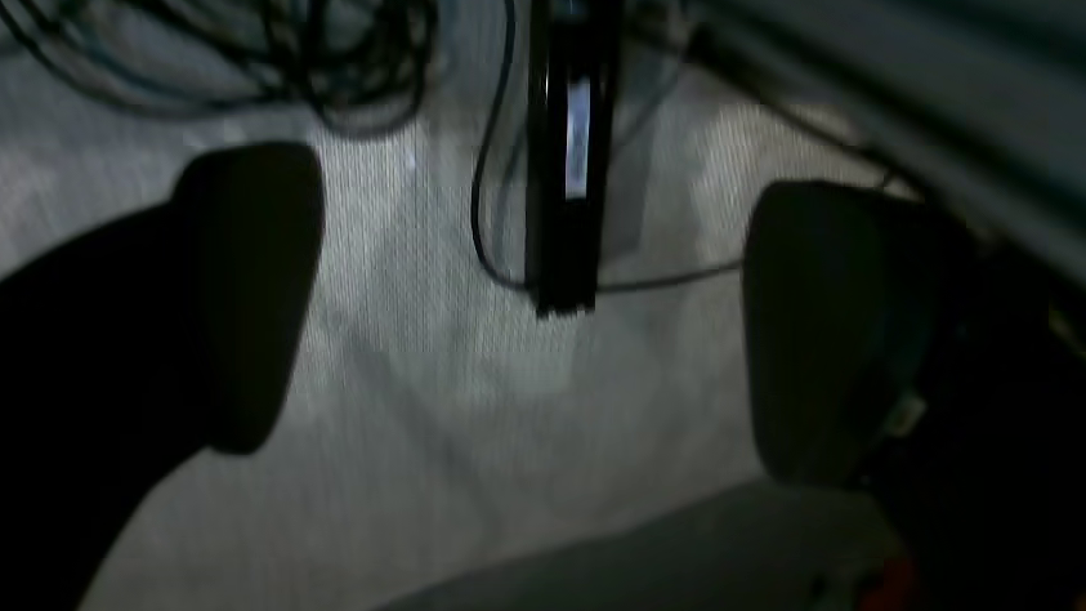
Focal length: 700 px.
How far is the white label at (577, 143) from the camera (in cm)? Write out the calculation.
Physical size: about 10.8 cm
Endpoints: (576, 198), (579, 83)
Size in the image = sqrt((579 - 576)^2 + (198 - 83)^2) = 115 px
Distance from the camera = focal length * physical size / size in the image = 700 * 10.8 / 115 = 65.7 cm
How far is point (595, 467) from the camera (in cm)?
104.9
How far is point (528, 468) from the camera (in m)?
1.01
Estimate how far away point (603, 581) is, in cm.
125.6
